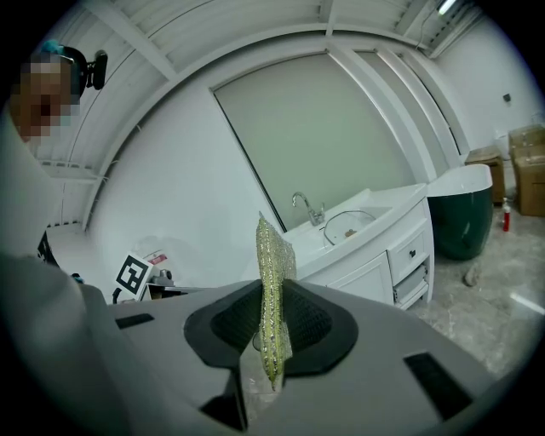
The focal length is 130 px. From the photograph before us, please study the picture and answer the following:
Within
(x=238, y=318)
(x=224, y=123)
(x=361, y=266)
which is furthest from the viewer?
(x=224, y=123)

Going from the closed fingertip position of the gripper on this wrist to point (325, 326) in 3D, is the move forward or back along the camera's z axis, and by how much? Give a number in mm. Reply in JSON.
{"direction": "back", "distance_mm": 53}

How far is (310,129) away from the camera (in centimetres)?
103.0

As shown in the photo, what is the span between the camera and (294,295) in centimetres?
8.6

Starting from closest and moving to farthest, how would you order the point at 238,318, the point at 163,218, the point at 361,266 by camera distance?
1. the point at 238,318
2. the point at 361,266
3. the point at 163,218

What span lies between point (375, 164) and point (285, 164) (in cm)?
89.0

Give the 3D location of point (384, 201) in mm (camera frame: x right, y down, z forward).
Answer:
(629, -85, 593)

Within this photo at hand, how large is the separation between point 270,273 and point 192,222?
3.738ft

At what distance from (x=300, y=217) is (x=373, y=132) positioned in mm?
1191

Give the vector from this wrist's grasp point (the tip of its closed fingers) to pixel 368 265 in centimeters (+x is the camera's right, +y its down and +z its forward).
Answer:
(39.4, 14.7, 33.0)

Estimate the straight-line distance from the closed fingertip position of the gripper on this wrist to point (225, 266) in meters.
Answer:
1.043

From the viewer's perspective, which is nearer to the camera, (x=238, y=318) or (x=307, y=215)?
(x=238, y=318)

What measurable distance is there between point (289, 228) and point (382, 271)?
74.1 cm

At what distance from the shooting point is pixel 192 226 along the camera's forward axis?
1.001 meters

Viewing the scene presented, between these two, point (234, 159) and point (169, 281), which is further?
point (234, 159)

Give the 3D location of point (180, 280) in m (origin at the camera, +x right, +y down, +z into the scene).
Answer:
(-0.886, 0.611, 0.989)

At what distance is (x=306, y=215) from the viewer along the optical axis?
1.065m

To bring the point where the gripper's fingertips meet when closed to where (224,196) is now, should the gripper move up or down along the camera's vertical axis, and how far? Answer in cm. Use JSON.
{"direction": "up", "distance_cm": 20.9}

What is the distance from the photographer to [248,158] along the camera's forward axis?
3.570 ft

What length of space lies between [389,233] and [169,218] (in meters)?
1.582

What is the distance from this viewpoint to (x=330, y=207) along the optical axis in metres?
1.052

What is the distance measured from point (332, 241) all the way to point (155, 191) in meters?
1.647

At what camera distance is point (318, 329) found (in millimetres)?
59

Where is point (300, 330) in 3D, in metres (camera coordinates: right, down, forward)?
(0.020, 0.084, 0.075)

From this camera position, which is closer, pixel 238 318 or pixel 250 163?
pixel 238 318

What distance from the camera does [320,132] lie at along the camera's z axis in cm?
102.6

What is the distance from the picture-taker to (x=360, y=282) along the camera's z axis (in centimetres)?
44.3
